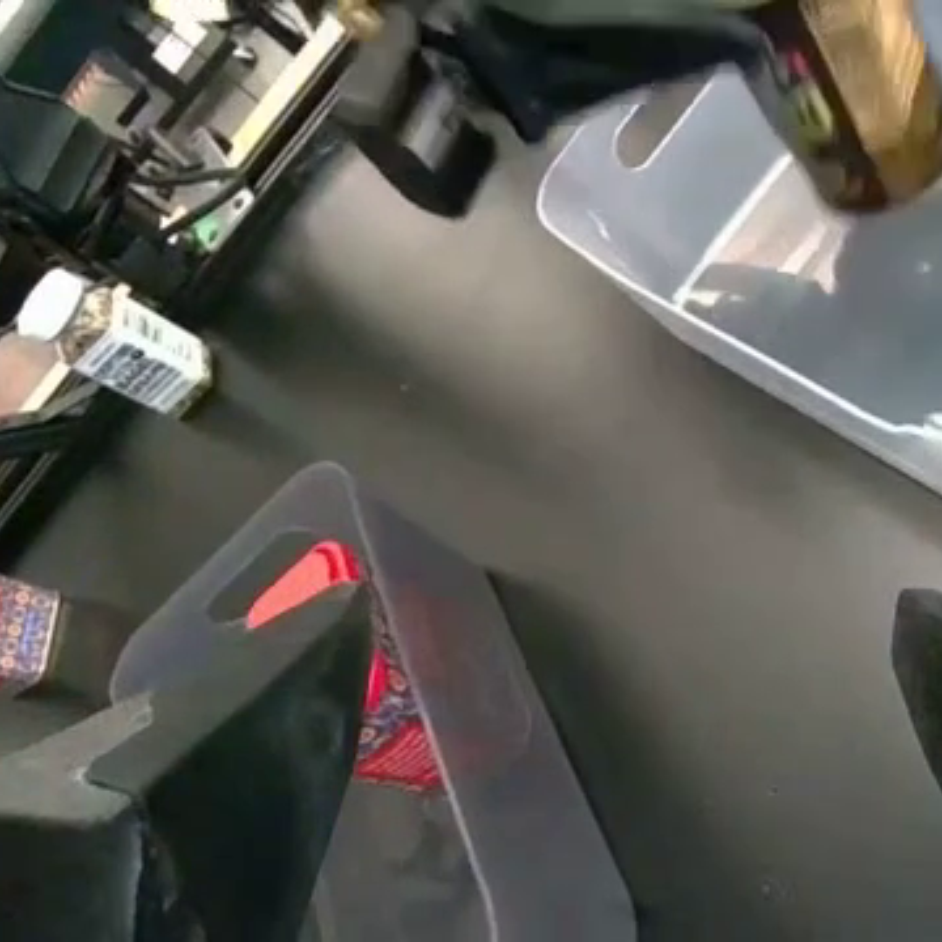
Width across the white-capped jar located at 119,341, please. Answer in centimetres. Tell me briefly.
roughly 5.7 centimetres
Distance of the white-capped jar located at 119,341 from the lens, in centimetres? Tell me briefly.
The white-capped jar located at 119,341 sits about 52.3 centimetres away.
